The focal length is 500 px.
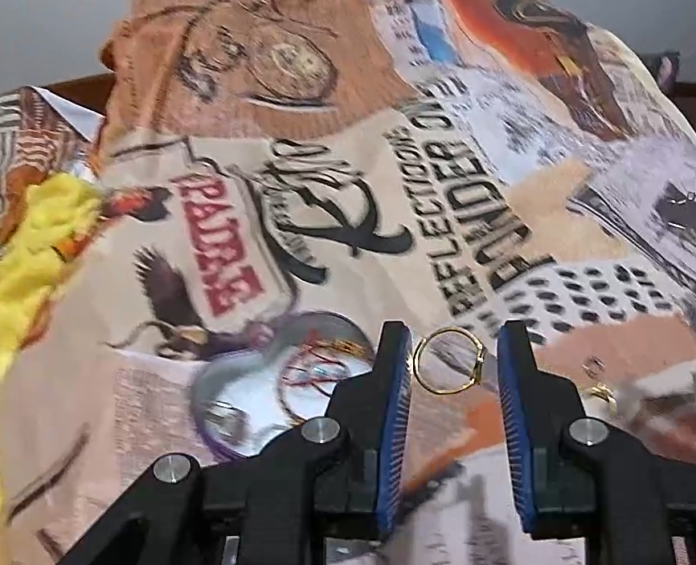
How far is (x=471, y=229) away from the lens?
34.2 centimetres

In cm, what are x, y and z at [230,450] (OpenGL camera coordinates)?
(-5.8, -7.9, -21.9)

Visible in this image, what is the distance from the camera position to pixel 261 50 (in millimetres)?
567

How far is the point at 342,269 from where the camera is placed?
0.32m

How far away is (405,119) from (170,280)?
257 mm

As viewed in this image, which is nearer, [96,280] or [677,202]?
[96,280]

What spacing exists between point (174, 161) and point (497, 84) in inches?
14.24

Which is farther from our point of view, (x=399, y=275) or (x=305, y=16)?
(x=305, y=16)

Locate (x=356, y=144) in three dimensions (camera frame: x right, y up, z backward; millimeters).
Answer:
(6, 133, -468)

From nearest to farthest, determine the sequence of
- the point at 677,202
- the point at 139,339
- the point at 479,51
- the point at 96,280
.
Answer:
the point at 139,339, the point at 96,280, the point at 677,202, the point at 479,51

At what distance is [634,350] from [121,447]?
10.99 inches

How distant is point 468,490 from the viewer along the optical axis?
7.61 inches

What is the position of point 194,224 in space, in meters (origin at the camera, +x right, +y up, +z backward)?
(-0.112, 0.038, -0.342)

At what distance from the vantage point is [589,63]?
24.27 inches

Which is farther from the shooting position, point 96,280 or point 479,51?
point 479,51

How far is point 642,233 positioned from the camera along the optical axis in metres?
0.31

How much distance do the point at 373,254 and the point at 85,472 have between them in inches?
8.95

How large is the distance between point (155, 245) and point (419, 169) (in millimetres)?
211

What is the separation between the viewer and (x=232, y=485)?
79 mm

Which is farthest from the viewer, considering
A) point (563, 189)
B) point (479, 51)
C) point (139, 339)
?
point (479, 51)

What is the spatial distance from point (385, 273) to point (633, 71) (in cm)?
58.5

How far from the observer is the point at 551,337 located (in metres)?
0.24

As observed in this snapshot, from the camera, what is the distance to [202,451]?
0.24 metres
